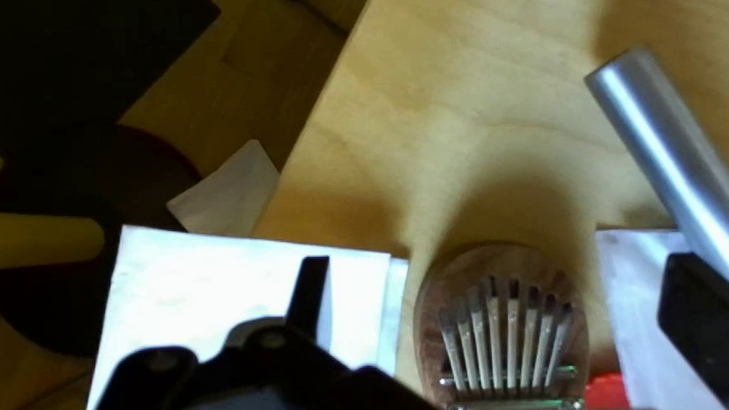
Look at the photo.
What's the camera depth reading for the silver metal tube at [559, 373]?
180 millimetres

